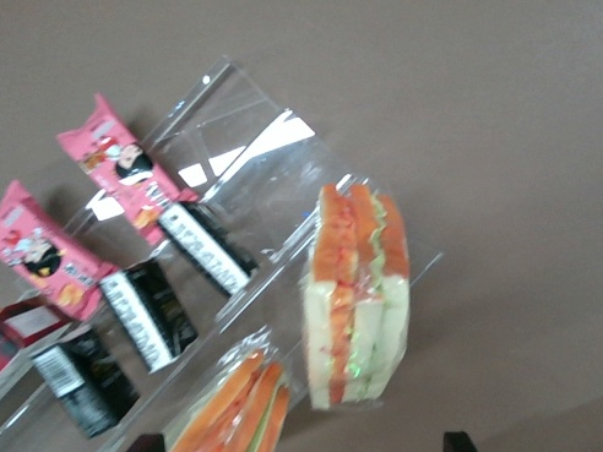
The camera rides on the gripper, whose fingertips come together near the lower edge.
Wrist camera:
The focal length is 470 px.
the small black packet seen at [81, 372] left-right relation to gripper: Left.
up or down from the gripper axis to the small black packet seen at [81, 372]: Down.
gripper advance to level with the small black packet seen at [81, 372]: 6.8 in.
